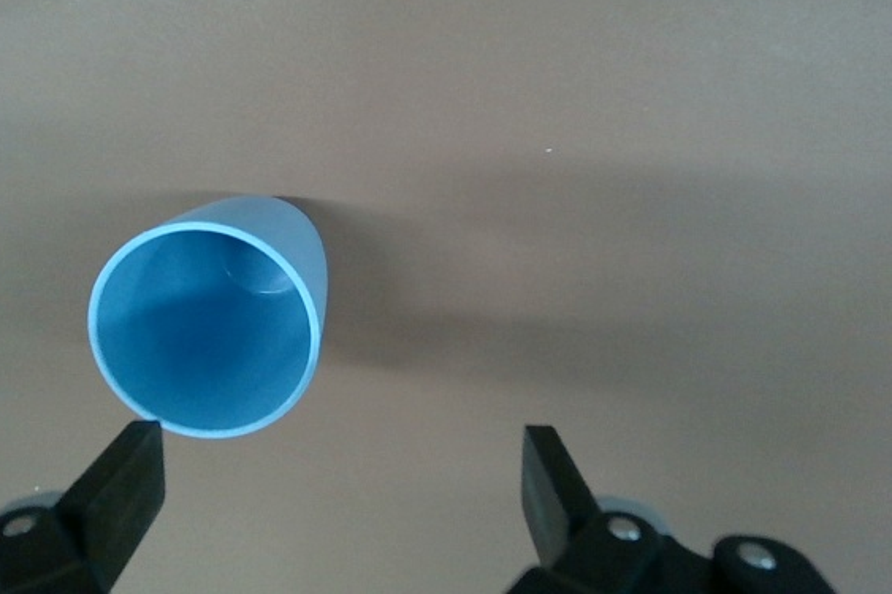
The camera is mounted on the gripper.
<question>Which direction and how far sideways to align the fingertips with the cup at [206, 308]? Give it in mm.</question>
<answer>left 72 millimetres</answer>
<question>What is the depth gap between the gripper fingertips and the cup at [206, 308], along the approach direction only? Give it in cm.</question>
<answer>12.1 centimetres</answer>
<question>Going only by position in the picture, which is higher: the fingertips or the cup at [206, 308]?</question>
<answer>the cup at [206, 308]</answer>
